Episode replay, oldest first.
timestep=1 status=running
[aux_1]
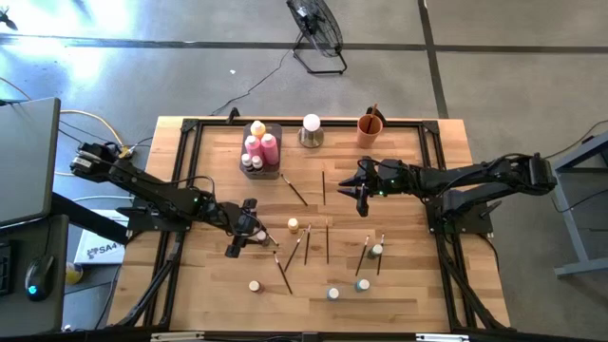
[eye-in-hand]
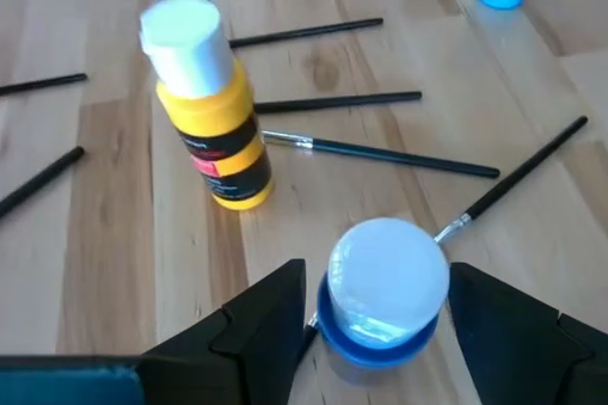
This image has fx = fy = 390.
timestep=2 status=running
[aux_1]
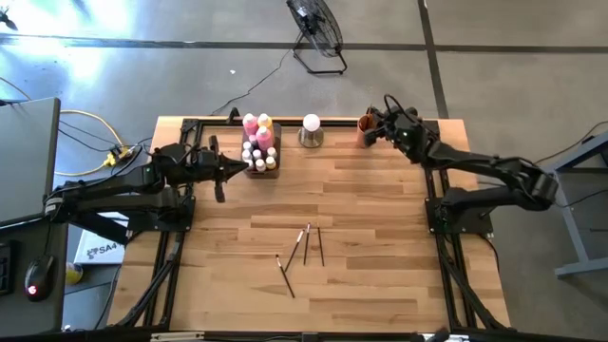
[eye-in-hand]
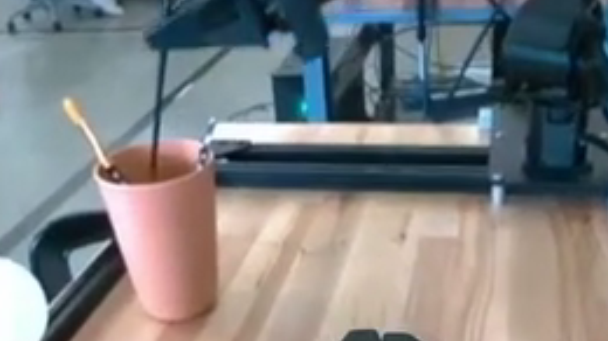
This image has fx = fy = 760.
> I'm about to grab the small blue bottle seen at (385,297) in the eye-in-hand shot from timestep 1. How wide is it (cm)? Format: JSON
{"answer_cm": 2.6}
